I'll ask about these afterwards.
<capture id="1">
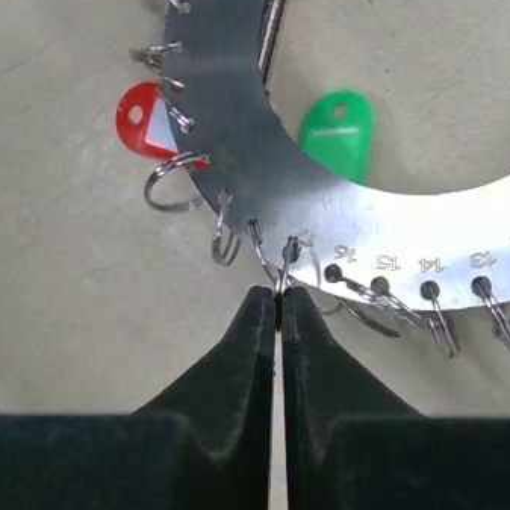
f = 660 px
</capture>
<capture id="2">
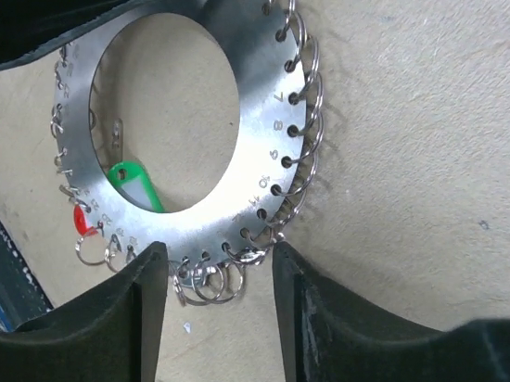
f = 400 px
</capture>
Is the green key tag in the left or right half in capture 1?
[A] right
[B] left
A
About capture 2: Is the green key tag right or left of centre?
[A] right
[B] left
B
